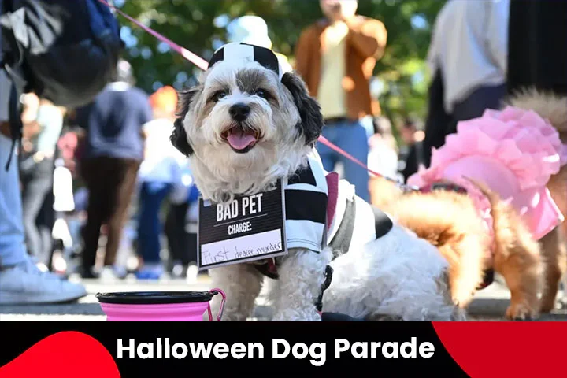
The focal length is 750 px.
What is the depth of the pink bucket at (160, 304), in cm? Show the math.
Opposite edges: (99, 303), (225, 303)
Physical size: about 37.3 cm
Apparent size = 225 - 99 = 126 px
Depth = focal length * physical size / apparent size = 750 * 37.3 / 126 = 222.0 cm
